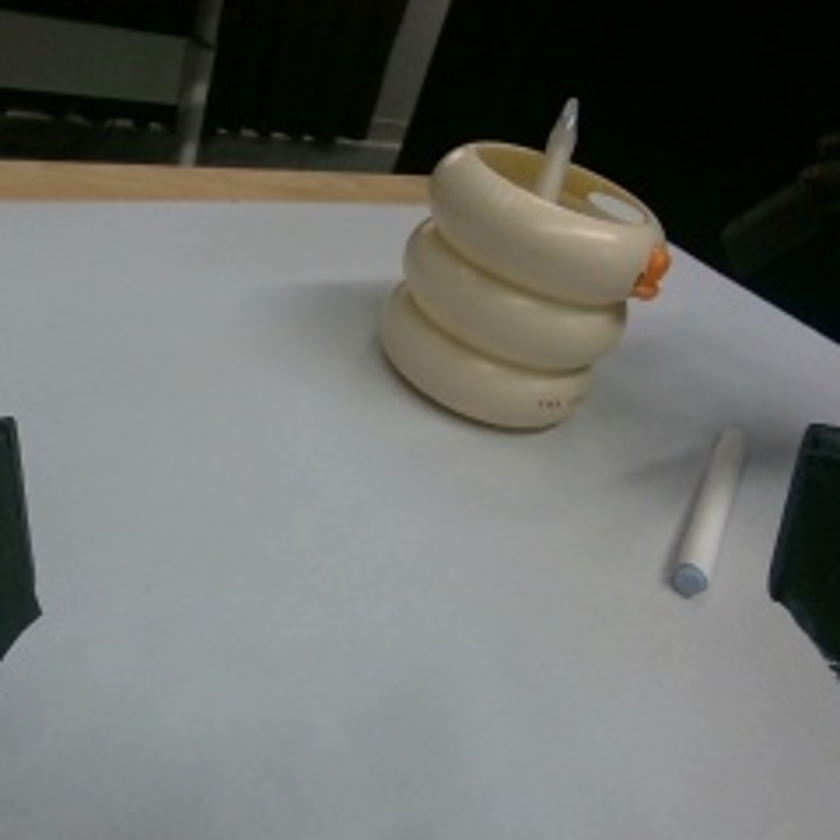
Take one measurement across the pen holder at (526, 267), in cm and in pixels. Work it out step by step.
True size ≈ 9.5 cm
Opposite edges: (409, 249), (622, 328)
Size in pixels = sqrt((622 - 409)^2 + (328 - 249)^2) = 227 px
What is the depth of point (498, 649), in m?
0.235
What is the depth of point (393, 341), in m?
0.341
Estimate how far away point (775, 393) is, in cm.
46.7
